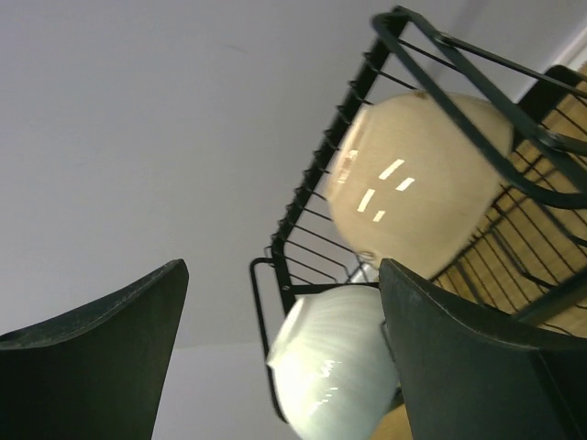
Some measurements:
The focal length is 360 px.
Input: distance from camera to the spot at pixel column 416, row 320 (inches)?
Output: approximately 4.1 in
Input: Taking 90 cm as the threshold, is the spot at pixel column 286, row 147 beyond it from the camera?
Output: no
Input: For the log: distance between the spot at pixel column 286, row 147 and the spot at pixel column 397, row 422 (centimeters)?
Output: approximately 45.4 cm
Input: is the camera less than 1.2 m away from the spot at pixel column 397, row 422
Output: yes
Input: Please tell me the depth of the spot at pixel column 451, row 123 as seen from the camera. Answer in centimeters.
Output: approximately 16.8 cm
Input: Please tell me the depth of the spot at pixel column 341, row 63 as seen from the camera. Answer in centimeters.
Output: approximately 33.7 cm
